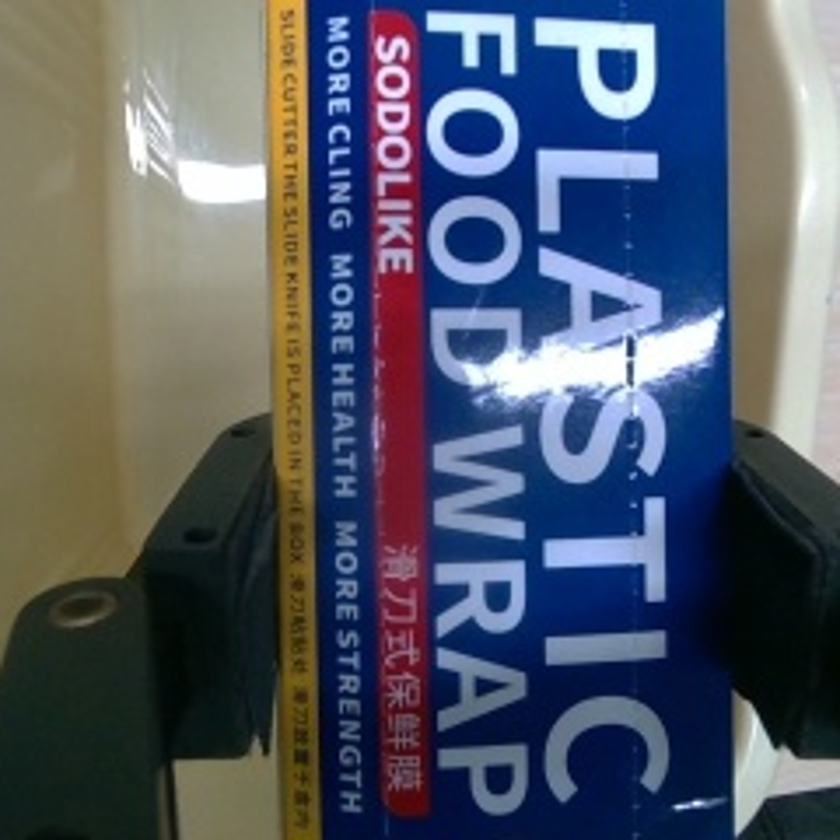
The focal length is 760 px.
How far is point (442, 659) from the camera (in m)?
0.08
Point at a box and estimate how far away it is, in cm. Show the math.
Location: (502, 411)
Edge pixels: (278, 420), (729, 420)
Apparent size = 729 - 278 = 451 px
Physical size ~ 5.0 cm
Distance = focal length * physical size / apparent size = 760 * 5.0 / 451 = 8.4 cm
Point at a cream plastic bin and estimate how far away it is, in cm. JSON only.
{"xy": [1, 148], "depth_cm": 16.8}
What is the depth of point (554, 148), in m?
0.08
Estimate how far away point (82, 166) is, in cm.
22.7
